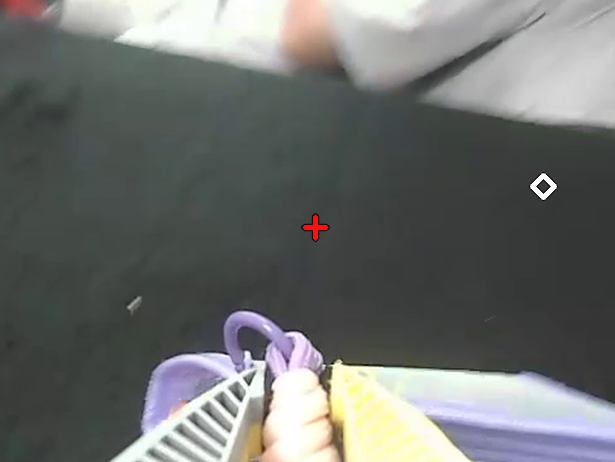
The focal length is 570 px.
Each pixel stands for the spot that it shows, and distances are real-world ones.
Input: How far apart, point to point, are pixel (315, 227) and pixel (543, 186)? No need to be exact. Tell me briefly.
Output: Just about 17 centimeters.
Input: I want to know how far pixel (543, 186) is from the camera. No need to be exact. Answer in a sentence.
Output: That's 43 centimeters.
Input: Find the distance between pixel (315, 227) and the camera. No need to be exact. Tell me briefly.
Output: About 40 centimeters.
